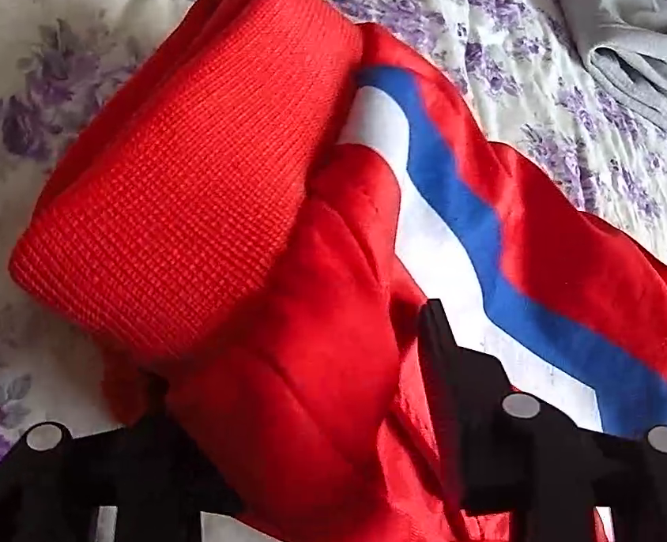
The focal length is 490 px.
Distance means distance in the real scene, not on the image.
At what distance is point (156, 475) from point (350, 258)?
1.96 inches

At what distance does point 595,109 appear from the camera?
1.108ft

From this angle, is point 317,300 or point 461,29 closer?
point 317,300

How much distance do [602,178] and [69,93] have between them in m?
0.306

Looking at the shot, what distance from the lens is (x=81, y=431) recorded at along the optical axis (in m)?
0.099

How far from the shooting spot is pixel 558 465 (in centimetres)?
6.5

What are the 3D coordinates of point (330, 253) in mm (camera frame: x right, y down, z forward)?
(0, -3, 86)

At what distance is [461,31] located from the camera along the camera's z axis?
0.265 meters

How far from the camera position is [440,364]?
0.308 feet

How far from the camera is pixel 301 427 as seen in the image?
0.252ft

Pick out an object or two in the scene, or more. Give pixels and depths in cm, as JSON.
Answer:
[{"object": "folded grey garment", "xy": [642, 39], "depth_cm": 33.1}, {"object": "red pants", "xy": [325, 276], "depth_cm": 8.4}, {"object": "ribbed waistband", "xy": [191, 182], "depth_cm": 7.8}]

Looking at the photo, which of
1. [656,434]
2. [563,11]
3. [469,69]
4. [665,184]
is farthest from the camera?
[563,11]

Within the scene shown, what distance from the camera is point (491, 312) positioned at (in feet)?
0.515

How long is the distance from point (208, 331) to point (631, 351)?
0.568 ft

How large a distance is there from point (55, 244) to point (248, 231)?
0.107 feet

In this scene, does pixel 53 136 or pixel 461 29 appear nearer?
pixel 53 136

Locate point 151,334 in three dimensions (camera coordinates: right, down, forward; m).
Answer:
(-0.030, 0.011, 0.077)

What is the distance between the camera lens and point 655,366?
17.2 cm
